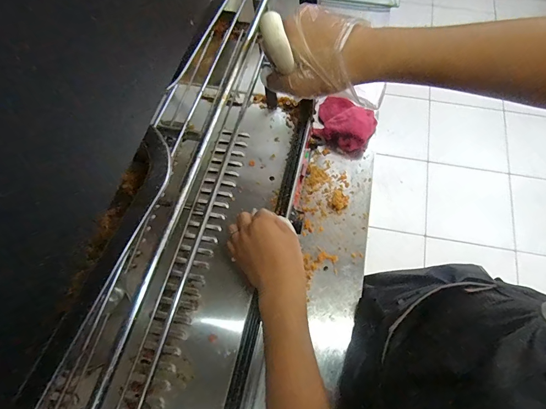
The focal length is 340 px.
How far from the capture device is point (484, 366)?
23.5cm

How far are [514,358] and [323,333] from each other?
382 mm

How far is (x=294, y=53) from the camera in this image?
1.101ft

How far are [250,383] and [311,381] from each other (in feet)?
0.389

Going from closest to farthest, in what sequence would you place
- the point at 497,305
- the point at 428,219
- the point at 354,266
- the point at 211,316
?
the point at 497,305, the point at 211,316, the point at 354,266, the point at 428,219

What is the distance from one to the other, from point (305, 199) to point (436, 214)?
3.632 ft

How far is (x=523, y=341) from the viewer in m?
0.226

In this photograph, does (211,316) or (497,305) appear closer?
(497,305)

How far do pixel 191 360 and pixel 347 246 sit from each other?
323 mm

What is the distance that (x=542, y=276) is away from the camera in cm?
130.3

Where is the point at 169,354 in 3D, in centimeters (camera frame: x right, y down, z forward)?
(-13.3, 19.6, 46.7)

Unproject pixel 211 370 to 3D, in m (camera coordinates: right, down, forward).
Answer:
(-0.079, 0.217, 0.461)

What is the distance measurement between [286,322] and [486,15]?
2520 mm

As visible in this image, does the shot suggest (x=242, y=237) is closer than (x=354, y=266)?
Yes

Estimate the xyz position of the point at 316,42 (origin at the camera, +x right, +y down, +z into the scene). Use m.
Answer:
(0.042, -0.155, 0.326)

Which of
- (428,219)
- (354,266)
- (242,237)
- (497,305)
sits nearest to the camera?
(497,305)

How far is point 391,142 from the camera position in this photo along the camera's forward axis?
5.362 feet

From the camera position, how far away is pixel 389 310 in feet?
1.533

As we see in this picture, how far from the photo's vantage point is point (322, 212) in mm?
667

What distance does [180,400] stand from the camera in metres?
0.449

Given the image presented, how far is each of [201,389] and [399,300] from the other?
29.5 cm

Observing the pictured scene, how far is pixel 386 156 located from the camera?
1.576 metres
